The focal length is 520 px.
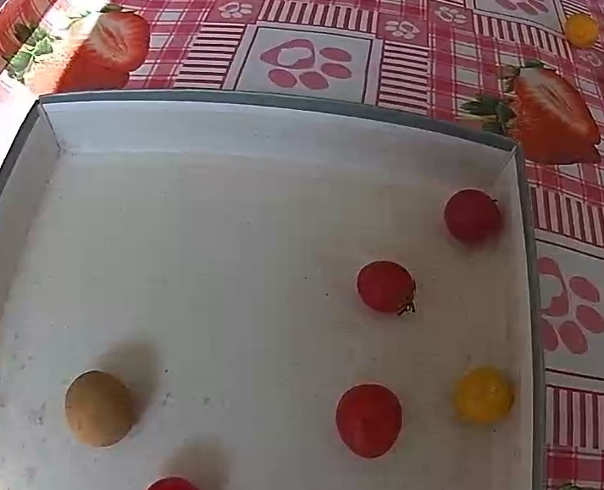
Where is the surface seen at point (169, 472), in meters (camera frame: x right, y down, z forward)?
(-0.047, 0.075, 0.162)

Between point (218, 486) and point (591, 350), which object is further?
point (591, 350)

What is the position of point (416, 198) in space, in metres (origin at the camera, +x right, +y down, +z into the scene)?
(0.048, -0.021, 0.222)

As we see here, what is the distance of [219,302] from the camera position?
0.194 metres

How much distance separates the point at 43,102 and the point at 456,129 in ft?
0.572

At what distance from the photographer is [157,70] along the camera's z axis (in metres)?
0.265

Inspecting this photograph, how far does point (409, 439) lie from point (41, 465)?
0.135 metres

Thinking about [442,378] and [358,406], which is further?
[442,378]

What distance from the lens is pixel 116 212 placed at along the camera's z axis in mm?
214

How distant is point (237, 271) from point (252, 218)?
2.5 cm

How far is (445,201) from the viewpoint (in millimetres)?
222

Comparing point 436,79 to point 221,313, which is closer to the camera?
point 221,313

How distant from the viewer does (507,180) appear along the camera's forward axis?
0.206m

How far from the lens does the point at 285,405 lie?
0.175 meters

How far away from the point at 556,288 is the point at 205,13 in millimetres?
246

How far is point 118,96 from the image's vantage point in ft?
0.680

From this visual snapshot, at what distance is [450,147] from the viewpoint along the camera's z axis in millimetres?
213

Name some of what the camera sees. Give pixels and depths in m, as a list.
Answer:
- white tray [264,102]: 0.209 m
- yellow tomato [482,394]: 0.166 m
